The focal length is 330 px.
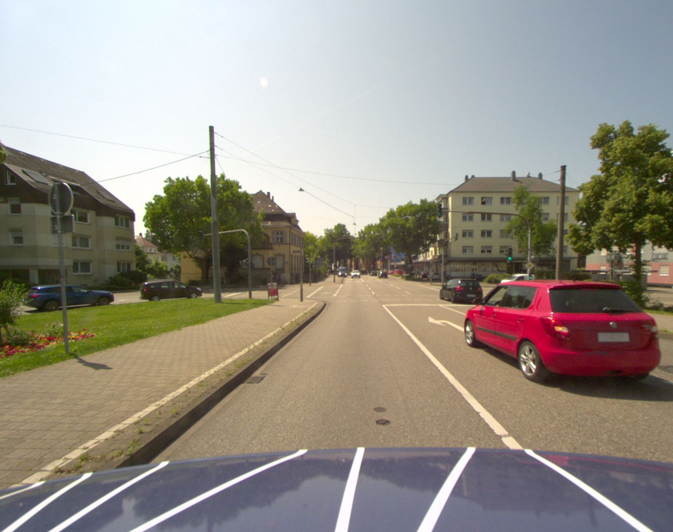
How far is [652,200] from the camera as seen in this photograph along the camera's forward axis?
16350 millimetres

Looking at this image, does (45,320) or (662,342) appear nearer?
(662,342)

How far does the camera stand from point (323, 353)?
24.7 ft

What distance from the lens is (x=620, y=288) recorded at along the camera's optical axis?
19792 mm

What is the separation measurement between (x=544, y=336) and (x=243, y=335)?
7.62 meters

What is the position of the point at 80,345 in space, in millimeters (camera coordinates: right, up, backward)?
(-6068, -1922, -8230)

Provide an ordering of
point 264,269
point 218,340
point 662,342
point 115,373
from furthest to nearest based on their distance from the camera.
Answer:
1. point 264,269
2. point 218,340
3. point 115,373
4. point 662,342

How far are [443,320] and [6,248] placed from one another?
39.3 meters

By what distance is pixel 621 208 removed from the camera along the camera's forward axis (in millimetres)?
17565

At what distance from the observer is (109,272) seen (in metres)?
39.5

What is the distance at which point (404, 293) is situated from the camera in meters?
27.9

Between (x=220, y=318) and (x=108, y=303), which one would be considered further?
(x=108, y=303)

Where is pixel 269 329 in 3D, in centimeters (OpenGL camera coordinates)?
(-205, -203, -1039)

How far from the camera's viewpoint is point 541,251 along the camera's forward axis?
1816 inches

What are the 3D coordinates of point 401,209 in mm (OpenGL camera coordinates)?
(11376, 9450, -55671)

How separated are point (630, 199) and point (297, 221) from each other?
1915 inches

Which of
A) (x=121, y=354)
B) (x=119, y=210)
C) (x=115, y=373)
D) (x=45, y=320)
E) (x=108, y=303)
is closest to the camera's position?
(x=115, y=373)

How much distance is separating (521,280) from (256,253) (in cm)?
3687

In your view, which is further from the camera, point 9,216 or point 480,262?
point 480,262

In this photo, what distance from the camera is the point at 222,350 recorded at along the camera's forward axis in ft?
24.9

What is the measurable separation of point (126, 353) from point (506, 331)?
753 cm

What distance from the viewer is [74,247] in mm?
36500

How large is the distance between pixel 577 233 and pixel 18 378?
26.8 metres
